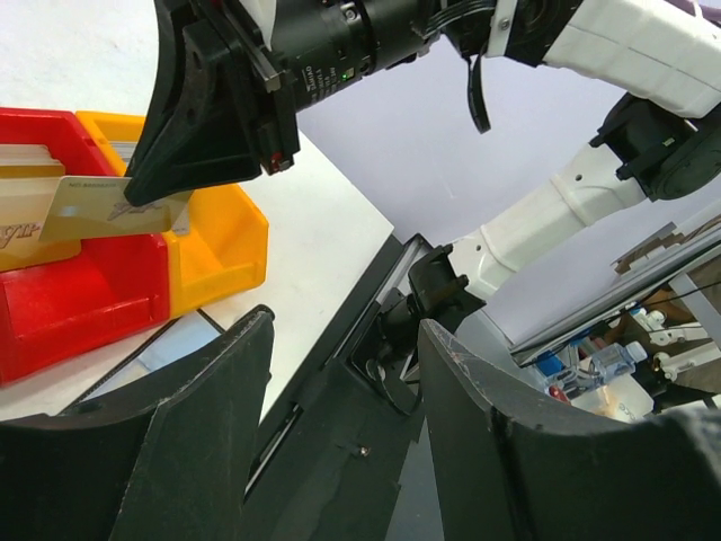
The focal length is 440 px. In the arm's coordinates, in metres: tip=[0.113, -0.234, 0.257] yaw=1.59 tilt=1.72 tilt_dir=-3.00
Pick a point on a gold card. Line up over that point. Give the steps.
Gold card: pixel (88, 207)
Where the gripper would land: (95, 532)
Error right in the picture ≈ -0.101 m
Error up in the picture ≈ 0.112 m
Picture right, in the arm's axes = (cos(yaw), sin(yaw)) = (cos(1.59), sin(1.59)) = (-0.019, 1.000)
Picture up, in the arm's axes = (-sin(yaw), cos(yaw)) = (-1.000, -0.019)
Move = error right × picture right + error up × picture up = -0.101 × (-0.019, 1.000) + 0.112 × (-1.000, -0.019) = (-0.110, -0.103) m
New position = tip + move = (0.113, -0.234) + (-0.110, -0.103) = (0.003, -0.337) m
Distance to move = √((-0.110)² + (-0.103)²) = 0.151 m
Already lined up (within 0.02 m)? 0.151 ≥ 0.02, so no
